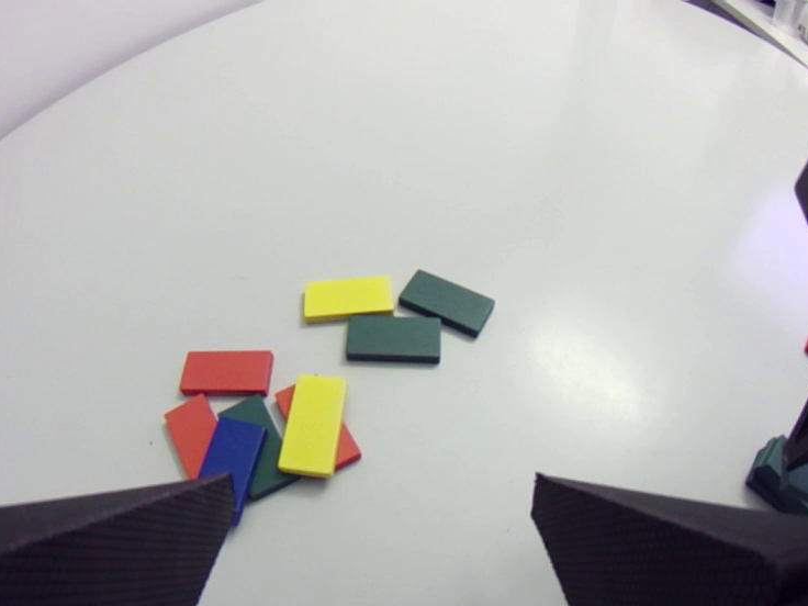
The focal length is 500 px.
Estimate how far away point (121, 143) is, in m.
0.34
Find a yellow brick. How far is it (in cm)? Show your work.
Location: (336, 298)
Opposite edges: (305, 303), (391, 291)
Apparent size = √((391 − 305)² + (303 − 291)²) = 87 px
Real size ≈ 4.1 cm
Depth = focal length × real size ÷ apparent size = 500 × 4.1 ÷ 87 = 23.6 cm
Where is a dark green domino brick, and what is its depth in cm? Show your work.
Location: (433, 294)
Opposite edges: (407, 284), (486, 320)
Apparent size = √((486 − 407)² + (320 − 284)²) = 87 px
Real size ≈ 4.1 cm
Depth = focal length × real size ÷ apparent size = 500 × 4.1 ÷ 87 = 23.6 cm
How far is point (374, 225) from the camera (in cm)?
27.1
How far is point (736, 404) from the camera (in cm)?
20.2
